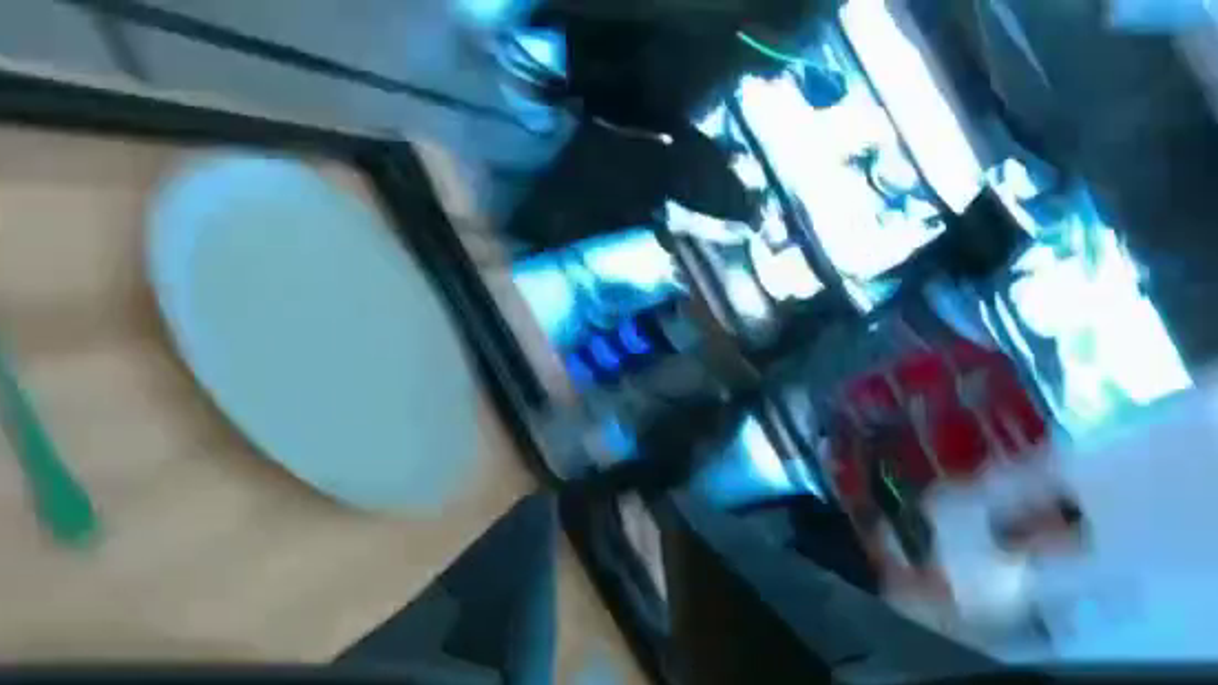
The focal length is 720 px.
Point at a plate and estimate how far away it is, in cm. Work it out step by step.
Position in the image: (299, 301)
Edges: (190, 166), (445, 505)
Apparent size = √((445 − 190)² + (505 − 166)²) = 424 px
True size ≈ 27.5 cm
Distance = focal length × true size / apparent size = 720 × 27.5 / 424 = 46.7 cm
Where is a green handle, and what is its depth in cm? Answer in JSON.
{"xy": [58, 496], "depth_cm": 30.2}
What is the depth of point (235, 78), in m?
1.558
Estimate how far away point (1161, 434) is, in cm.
201.4
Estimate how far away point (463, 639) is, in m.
0.062
